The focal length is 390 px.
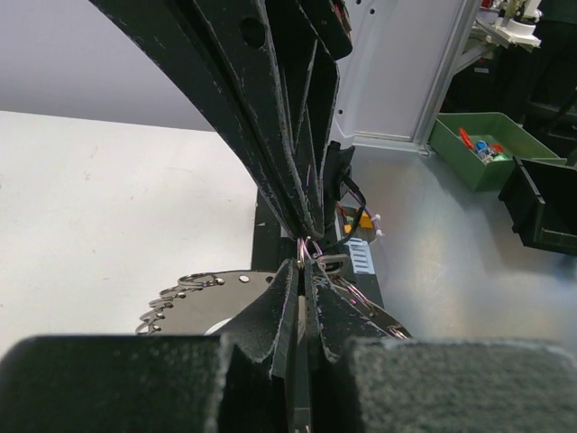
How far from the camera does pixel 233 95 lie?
13.1 centimetres

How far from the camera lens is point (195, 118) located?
78.8 cm

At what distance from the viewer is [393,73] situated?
2.388ft

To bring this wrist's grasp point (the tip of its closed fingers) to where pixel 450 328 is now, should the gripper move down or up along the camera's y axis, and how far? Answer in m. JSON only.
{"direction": "down", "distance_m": 0.116}

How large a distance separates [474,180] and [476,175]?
0.010 meters

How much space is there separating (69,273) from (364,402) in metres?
0.501

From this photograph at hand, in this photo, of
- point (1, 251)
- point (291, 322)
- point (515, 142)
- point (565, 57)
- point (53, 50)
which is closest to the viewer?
point (291, 322)

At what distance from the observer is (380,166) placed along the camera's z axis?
2.391ft

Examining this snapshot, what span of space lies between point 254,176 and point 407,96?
0.696m

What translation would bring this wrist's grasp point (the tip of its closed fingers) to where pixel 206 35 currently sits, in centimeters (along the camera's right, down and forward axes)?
(-3.2, -7.6, -2.7)

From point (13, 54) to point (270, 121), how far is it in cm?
79.1

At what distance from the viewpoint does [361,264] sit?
52.4cm

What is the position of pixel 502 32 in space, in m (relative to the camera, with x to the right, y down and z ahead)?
(0.914, -0.782, 1.614)

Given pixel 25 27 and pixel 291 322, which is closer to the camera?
pixel 291 322

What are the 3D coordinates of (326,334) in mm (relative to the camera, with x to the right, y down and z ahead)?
(8, 24, 78)

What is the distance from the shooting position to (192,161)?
66.4 centimetres

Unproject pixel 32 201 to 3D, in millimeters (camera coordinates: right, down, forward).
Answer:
(-346, -20, 543)

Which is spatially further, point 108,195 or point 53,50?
point 53,50

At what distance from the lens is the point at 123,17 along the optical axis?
11.0 centimetres

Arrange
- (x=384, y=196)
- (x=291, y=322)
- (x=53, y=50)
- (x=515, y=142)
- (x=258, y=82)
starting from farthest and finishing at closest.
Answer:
(x=515, y=142), (x=53, y=50), (x=384, y=196), (x=258, y=82), (x=291, y=322)

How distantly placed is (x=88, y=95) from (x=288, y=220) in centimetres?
74.7

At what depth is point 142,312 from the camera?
429 millimetres

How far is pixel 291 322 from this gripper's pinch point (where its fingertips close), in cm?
6.0

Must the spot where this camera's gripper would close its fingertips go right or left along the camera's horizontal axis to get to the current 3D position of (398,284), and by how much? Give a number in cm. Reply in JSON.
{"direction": "right", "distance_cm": 13.8}

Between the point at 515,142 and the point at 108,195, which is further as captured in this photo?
the point at 515,142

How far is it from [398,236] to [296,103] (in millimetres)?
469

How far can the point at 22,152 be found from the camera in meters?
0.627
